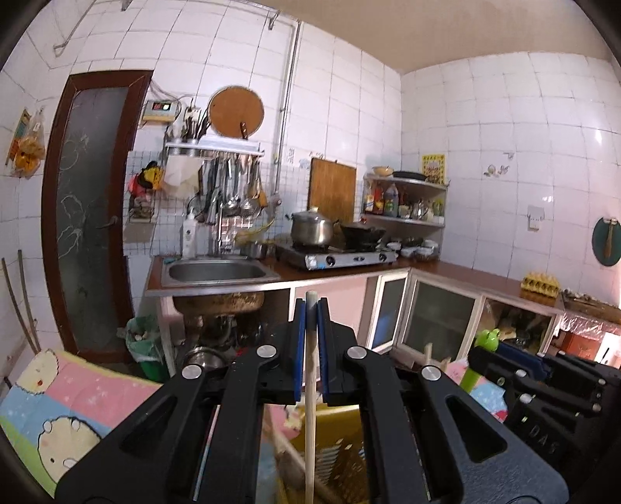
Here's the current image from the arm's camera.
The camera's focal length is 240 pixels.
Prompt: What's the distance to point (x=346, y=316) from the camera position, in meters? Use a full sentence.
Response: Along the camera's viewing axis, point (x=346, y=316) is 1.36 m out.

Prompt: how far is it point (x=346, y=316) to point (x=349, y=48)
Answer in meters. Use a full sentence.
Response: Going straight from point (x=346, y=316) to point (x=349, y=48) covers 2.27 m.

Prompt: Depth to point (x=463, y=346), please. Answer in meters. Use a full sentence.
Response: Relative to the camera, point (x=463, y=346) sits at a depth of 1.15 m.

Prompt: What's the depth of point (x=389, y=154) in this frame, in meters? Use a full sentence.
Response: From where the picture was taken, point (x=389, y=154) is about 2.10 m away.

